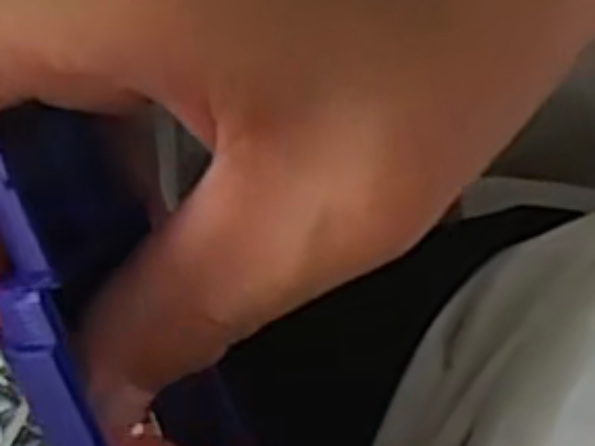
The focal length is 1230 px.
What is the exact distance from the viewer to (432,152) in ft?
0.63

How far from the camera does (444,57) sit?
0.19 metres

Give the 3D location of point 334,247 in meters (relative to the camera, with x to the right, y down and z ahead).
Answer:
(0.006, 0.004, 0.193)

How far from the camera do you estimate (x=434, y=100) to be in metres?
0.19

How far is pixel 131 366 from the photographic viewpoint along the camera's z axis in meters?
0.20

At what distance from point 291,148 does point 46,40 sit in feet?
0.13

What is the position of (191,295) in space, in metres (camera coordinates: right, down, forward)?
(-0.017, 0.012, 0.194)

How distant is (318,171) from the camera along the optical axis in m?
0.19

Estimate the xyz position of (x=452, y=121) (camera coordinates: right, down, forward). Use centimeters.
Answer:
(2.4, -1.5, 19.2)

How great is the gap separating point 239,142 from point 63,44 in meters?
0.03

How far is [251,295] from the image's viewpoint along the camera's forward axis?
196 mm

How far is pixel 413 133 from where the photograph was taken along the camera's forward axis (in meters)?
0.19

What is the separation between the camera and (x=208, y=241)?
0.631 feet

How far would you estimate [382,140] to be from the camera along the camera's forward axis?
18.9cm
